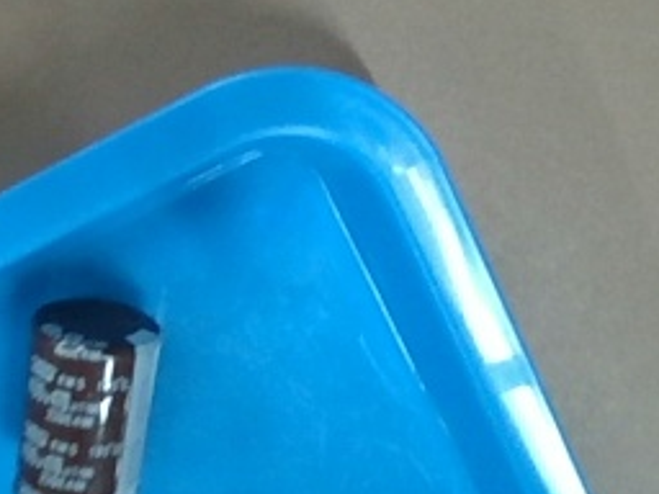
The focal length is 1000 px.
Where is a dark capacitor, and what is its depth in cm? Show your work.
Location: (83, 407)
Edges: (26, 406), (147, 418)
Span in the image = sqrt((147 - 26)**2 + (418 - 406)**2) = 122 px
Physical span ~ 2.7 cm
Depth = focal length * physical span / span in the image = 1000 * 2.7 / 122 = 22.1 cm
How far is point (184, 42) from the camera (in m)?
0.22
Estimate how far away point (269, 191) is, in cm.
23.2
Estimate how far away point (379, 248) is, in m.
0.23
